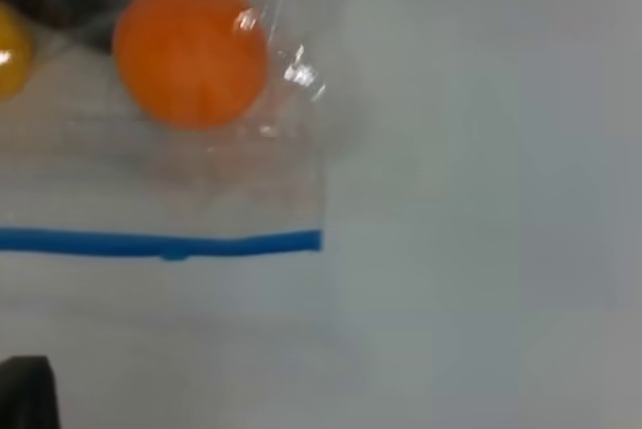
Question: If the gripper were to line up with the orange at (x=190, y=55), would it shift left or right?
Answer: Left.

